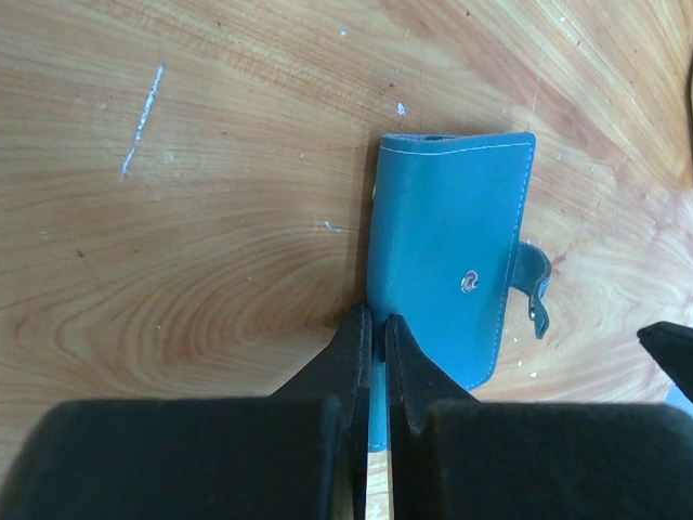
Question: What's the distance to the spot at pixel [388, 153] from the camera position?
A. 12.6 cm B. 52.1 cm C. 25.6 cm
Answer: A.

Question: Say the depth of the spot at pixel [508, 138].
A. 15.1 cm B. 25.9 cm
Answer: A.

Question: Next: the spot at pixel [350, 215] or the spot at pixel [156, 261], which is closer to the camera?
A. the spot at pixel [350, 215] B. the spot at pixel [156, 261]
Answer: B.

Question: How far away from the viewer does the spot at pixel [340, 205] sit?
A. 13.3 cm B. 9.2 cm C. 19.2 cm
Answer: A.

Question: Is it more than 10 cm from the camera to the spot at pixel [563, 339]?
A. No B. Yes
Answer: B.

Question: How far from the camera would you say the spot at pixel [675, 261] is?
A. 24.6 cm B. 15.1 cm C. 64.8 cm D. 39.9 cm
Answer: D.

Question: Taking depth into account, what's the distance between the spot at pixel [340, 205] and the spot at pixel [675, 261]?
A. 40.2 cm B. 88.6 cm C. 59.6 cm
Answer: A.

